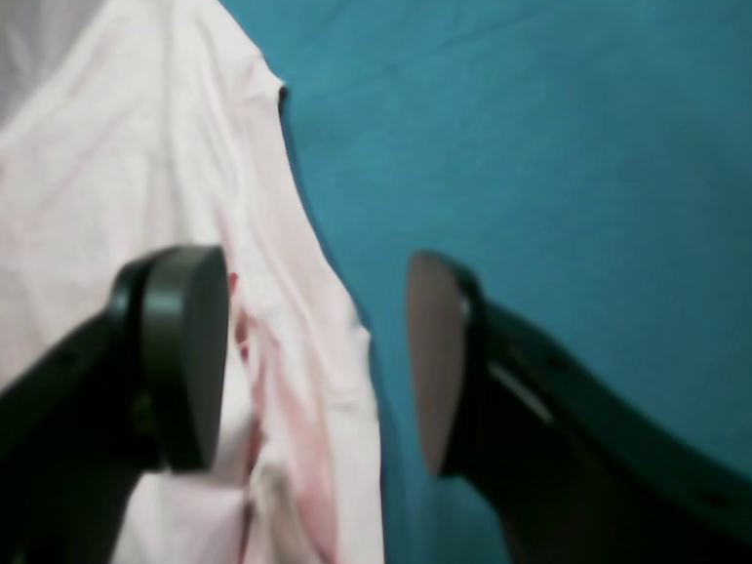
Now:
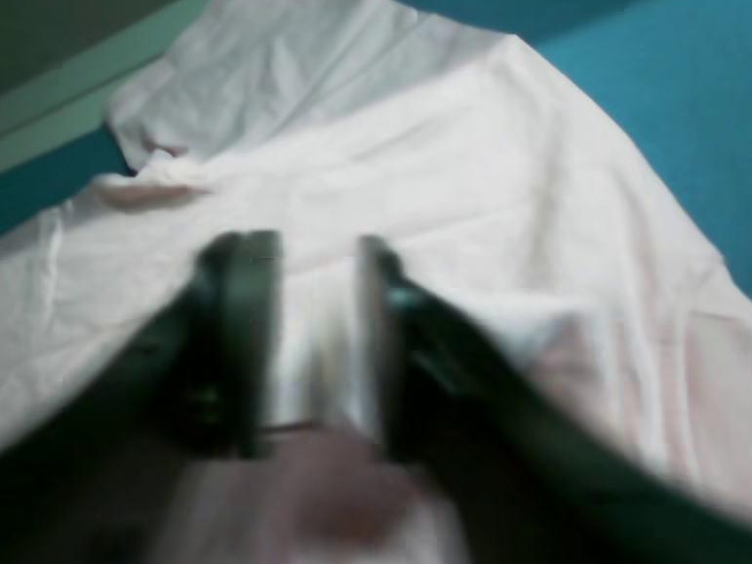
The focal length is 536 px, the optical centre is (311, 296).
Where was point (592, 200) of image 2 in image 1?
[196, 49]
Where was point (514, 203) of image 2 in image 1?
[155, 77]
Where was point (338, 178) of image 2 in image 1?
[58, 115]
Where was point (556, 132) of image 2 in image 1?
[173, 7]
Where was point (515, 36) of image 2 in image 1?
out of view
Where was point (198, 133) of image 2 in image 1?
out of view
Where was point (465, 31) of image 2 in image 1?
out of view
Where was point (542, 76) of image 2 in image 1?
out of view
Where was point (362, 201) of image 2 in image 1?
[73, 125]
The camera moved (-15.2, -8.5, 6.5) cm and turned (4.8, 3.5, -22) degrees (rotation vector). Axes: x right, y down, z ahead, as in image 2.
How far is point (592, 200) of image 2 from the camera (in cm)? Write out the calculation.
In image 1: (196, 49)
Lens distortion: small
Corrected for the turn = (196, 49) rotated by (-4.8, -3.5, 22) degrees = (257, 68)
Shift in x = 257 - 592 = -335 px
Pixels from centre = 257 - 311 = -54 px
Depth = (focal length * move right - pixels from centre * move ahead) / shift = (536 * (-15.2) - (-54) * 6.5) / (-335) = (-8147.2 - (-351)) / (-335) = -7796.2 / (-335) = 23.3 cm
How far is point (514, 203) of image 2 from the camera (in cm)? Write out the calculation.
In image 1: (155, 77)
Lens distortion: small
Corrected for the turn = (155, 77) rotated by (-4.8, -3.5, 22) degrees = (210, 77)
Shift in x = 210 - 514 = -304 px
Pixels from centre = 210 - 311 = -101 px
Depth = (focal length * move right - pixels from centre * move ahead) / shift = (536 * (-15.2) - (-101) * 6.5) / (-304) = (-8147.2 - (-656.5)) / (-304) = -7490.7 / (-304) = 24.6 cm
